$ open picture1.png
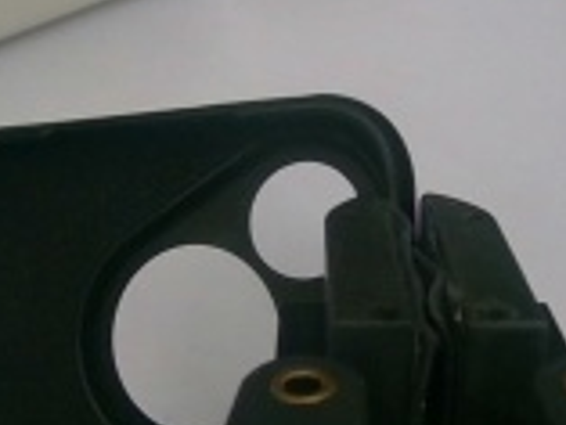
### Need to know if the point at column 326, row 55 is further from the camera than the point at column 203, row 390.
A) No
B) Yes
B

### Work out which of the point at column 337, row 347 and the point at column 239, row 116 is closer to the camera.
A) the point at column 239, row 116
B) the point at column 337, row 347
B

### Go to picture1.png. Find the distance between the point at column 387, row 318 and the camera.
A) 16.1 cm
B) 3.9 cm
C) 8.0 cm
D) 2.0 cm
C

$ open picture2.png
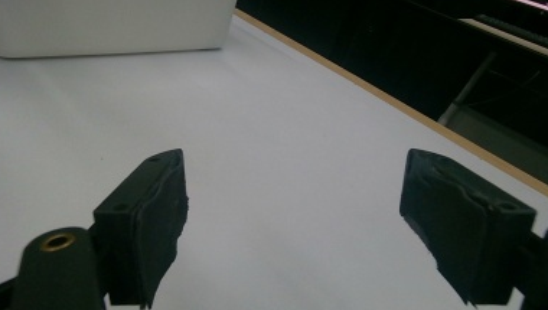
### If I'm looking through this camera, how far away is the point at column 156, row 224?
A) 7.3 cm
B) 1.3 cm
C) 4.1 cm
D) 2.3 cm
A

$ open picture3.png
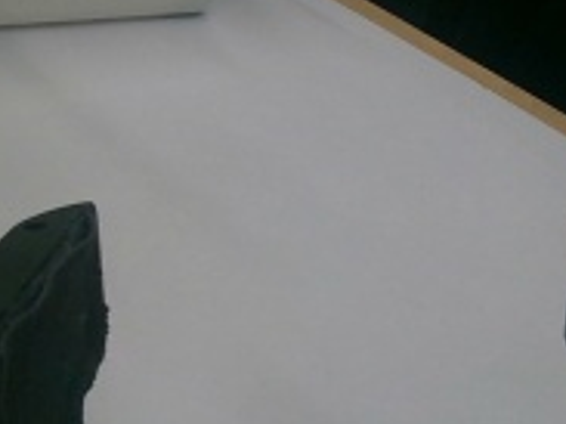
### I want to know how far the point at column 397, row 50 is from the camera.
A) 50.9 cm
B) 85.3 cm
A

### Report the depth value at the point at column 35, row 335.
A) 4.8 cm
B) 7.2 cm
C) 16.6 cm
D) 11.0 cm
B

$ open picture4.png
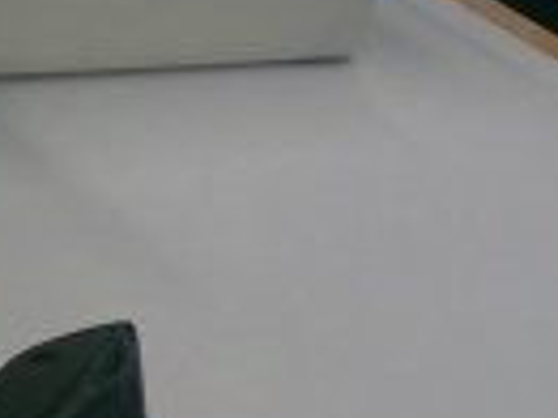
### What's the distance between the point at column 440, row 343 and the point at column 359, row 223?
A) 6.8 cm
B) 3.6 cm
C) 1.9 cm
A

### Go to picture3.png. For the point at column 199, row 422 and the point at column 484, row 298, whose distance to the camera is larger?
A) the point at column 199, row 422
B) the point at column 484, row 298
B

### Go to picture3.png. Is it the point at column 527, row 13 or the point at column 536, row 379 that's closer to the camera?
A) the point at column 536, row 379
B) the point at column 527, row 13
A

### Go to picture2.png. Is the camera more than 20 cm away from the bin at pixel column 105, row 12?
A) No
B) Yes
B

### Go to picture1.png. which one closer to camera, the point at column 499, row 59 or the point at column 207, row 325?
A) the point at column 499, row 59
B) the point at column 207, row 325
B

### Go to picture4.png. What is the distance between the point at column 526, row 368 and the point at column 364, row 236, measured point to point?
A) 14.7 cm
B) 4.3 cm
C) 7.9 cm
C

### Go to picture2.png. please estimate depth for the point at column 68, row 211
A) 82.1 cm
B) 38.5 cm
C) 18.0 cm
C

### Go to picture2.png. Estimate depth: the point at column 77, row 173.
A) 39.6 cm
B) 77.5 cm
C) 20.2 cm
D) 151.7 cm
C

